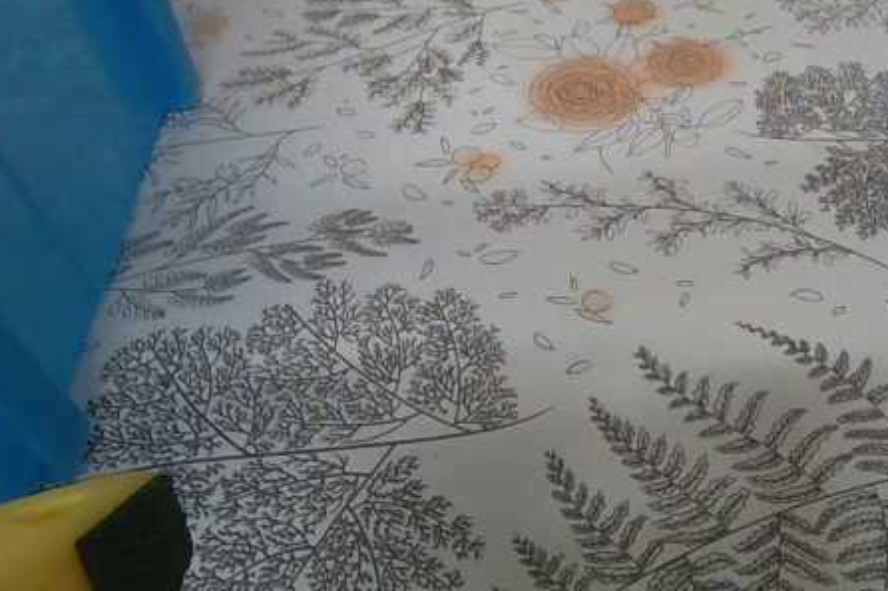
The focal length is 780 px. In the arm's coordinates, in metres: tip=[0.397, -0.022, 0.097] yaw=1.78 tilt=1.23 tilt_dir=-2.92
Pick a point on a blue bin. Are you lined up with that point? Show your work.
Blue bin: at (52, 64)
Spot straight below the gripper: below the image
Gap right in the image ≈ -0.126 m
Gap up in the image ≈ 0.122 m
Image right, in the arm's axes = (cos(yaw), sin(yaw)) = (cos(1.78), sin(1.78)) = (-0.208, 0.978)
Image up, in the arm's axes = (-sin(yaw), cos(yaw)) = (-0.978, -0.208)
Move = gap right · image right + gap up · image up = -0.126 · (-0.208, 0.978) + 0.122 · (-0.978, -0.208) = (-0.093, -0.149) m
New position = tip + move = (0.397, -0.022) + (-0.093, -0.149) = (0.304, -0.171) m
Distance to move = √((-0.093)² + (-0.149)²) = 0.176 m
Lined up (within 0.02 m)? 0.176 ≥ 0.02, so no
